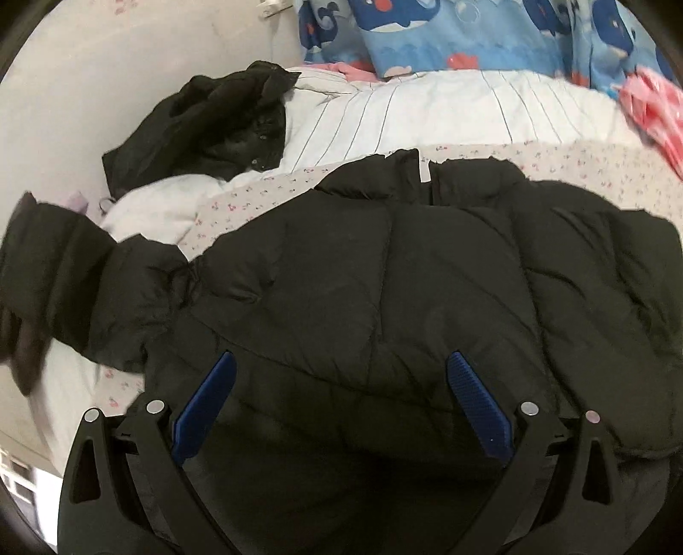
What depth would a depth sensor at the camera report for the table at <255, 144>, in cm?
Not found.
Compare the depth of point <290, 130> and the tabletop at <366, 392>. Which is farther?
No tabletop in view.
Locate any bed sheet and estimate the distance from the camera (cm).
<239, 208>, 43.0 centimeters
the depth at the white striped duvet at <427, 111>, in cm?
44.3 centimeters.
